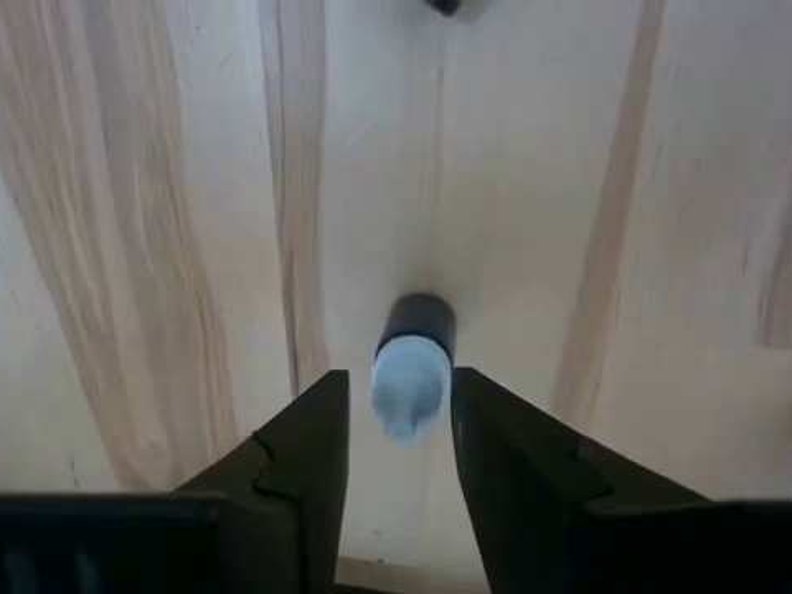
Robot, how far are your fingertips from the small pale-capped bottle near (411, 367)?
Roughly 6 millimeters.

